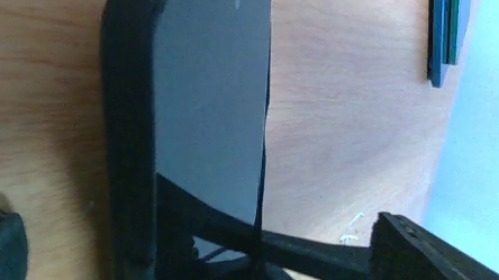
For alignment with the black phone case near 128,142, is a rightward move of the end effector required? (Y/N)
N
